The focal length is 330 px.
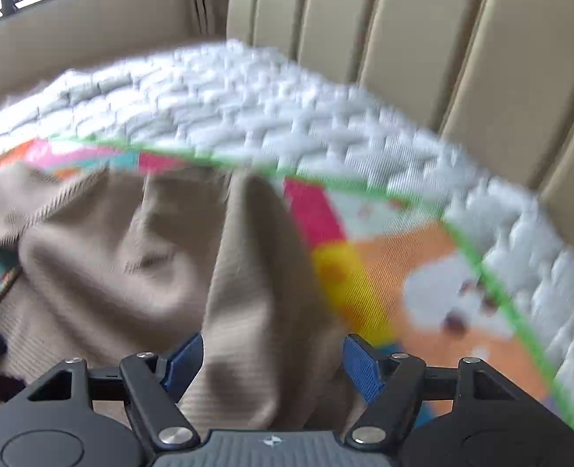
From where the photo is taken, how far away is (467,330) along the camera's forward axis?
0.214 m

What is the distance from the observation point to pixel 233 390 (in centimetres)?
12.7

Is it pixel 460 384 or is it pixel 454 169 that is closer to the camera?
pixel 460 384

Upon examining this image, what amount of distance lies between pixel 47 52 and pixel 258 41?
118.9cm

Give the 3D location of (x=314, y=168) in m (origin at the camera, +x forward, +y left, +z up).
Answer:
(0.356, -0.031, 0.072)

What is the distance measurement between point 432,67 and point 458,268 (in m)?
0.334

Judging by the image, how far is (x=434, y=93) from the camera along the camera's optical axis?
43.5 cm

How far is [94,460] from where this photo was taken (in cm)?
4.0

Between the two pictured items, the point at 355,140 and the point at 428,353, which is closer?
the point at 428,353

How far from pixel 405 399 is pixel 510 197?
1.309ft

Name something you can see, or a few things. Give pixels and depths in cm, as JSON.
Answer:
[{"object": "beige cloth", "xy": [260, 294], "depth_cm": 15.3}]

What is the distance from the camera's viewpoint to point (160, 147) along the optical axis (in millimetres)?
355

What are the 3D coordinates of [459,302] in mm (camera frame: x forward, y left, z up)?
(232, -139, -52)

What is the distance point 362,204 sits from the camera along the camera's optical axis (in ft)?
1.008

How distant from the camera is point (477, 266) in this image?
25.8cm

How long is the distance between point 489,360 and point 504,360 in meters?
0.014

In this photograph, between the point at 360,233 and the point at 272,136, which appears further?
the point at 272,136

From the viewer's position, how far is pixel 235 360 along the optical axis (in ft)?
0.445
